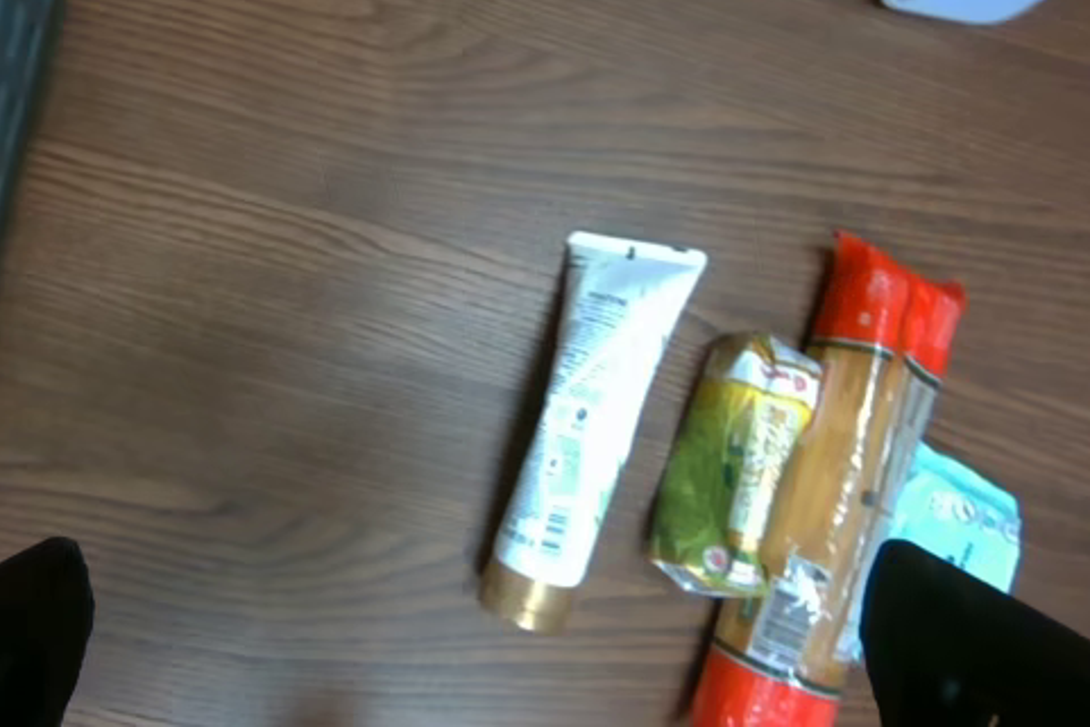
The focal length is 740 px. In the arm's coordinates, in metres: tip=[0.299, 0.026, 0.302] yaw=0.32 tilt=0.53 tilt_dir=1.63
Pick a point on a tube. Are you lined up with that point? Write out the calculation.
Tube: pixel (631, 277)
Where the gripper would land: (376, 412)
Gap right in the image ≈ 0.130 m
Gap up in the image ≈ 0.073 m
Image right, in the arm's axes = (cos(yaw), sin(yaw)) = (cos(0.32), sin(0.32)) = (0.949, 0.315)
Image up, in the arm's axes = (-sin(yaw), cos(yaw)) = (-0.315, 0.949)
Move = gap right · image right + gap up · image up = 0.130 · (0.949, 0.315) + 0.073 · (-0.315, 0.949) = (0.100, 0.110) m
Goal = tip + move = (0.299, 0.026) + (0.100, 0.110) = (0.399, 0.136) m
Distance to move = √(0.100² + 0.110²) = 0.149 m
Lined up (within 0.02 m)? 0.149 ≥ 0.02, so no
